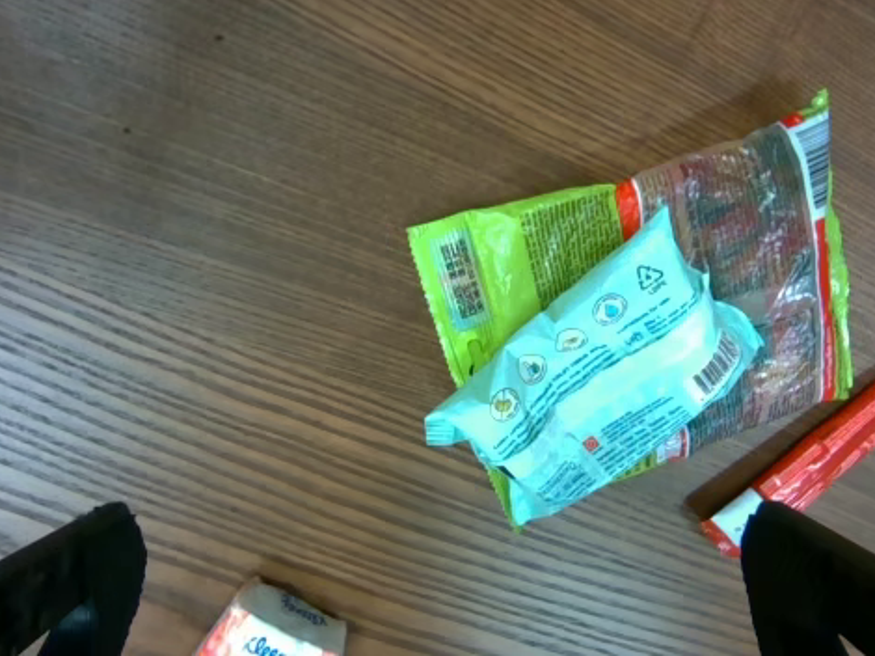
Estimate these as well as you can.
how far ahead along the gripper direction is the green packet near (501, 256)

approximately 15.1 centimetres

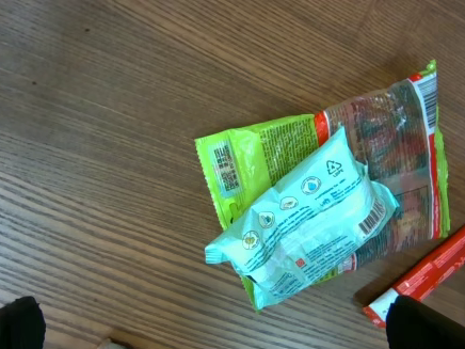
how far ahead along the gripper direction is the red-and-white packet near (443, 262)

approximately 16.5 centimetres

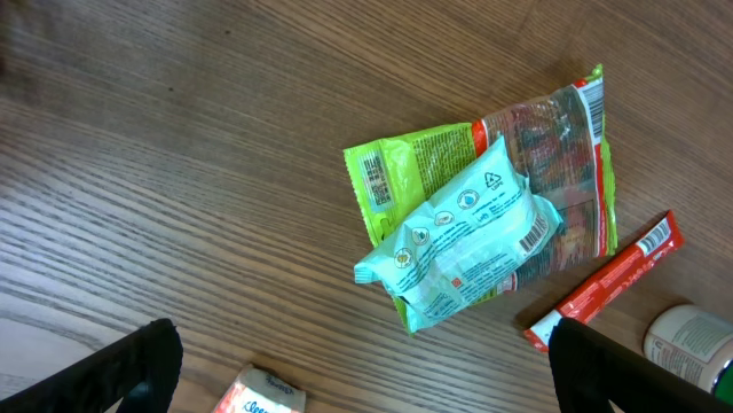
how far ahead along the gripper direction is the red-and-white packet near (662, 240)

approximately 18.3 centimetres

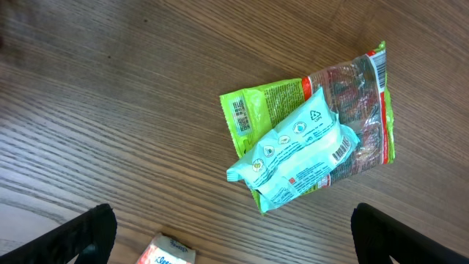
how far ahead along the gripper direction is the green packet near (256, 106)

approximately 15.1 centimetres

